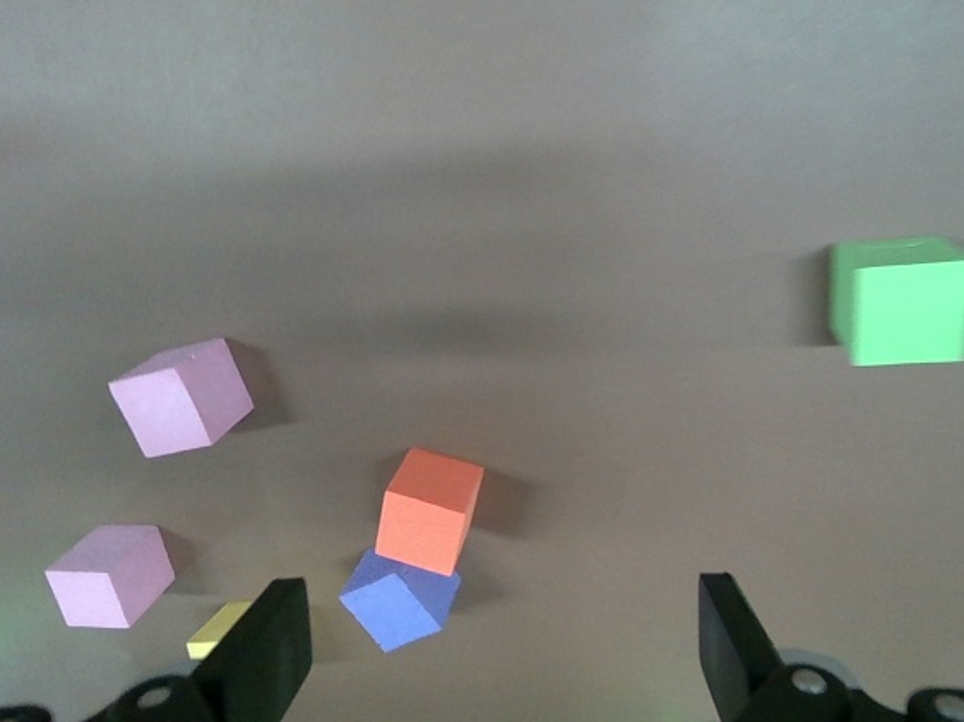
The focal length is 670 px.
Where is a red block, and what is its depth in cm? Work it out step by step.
Position in the image: (430, 498)
Endpoints: (411, 565), (442, 455)
Apparent size = sqrt((442 - 411)**2 + (565 - 455)**2) = 114 px
Real size ~ 8.4 cm
Distance from the camera = focal length * real size / apparent size = 670 * 8.4 / 114 = 49.4 cm
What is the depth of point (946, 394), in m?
0.446
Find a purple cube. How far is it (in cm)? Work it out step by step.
Position in the image: (399, 601)
Endpoints: (343, 591), (446, 618)
Apparent size = sqrt((446 - 343)**2 + (618 - 591)**2) = 106 px
Real size ~ 8.2 cm
Distance from the camera = focal length * real size / apparent size = 670 * 8.2 / 106 = 51.8 cm
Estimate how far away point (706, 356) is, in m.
0.460
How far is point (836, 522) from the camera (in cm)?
49.3
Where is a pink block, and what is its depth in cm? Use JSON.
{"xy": [178, 401], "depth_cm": 46.4}
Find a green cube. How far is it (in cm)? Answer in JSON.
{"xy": [901, 293], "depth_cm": 37.2}
